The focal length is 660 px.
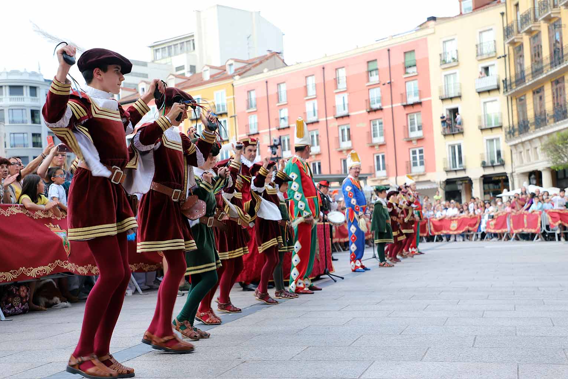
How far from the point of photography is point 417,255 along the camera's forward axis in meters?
19.1

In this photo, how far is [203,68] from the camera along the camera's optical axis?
65.1 meters

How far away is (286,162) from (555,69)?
34.6m

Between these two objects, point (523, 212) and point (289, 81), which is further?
point (289, 81)

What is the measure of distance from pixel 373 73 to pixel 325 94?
4.73 meters

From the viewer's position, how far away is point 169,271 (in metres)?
5.46

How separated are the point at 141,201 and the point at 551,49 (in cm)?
4102

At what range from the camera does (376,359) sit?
191 inches

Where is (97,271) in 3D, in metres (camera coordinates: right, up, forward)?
(-2.77, -1.21, 9.81)

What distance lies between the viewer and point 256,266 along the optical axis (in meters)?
11.0

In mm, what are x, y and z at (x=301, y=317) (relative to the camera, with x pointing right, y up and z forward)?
(187, -1403, 7236)

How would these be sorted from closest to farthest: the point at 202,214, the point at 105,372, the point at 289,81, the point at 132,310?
the point at 105,372
the point at 202,214
the point at 132,310
the point at 289,81

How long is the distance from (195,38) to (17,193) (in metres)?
65.6

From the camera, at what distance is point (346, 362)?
4814mm

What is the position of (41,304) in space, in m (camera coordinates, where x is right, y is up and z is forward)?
(-3.44, -1.62, 9.37)

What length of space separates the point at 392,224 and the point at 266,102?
1734 inches

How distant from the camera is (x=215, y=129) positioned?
6031mm

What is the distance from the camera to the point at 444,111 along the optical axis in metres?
50.1

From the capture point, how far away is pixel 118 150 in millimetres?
4702

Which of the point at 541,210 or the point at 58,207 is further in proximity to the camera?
the point at 541,210

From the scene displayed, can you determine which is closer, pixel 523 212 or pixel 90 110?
pixel 90 110

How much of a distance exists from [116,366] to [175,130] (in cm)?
208

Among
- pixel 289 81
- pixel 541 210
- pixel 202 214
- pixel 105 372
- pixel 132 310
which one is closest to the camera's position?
pixel 105 372
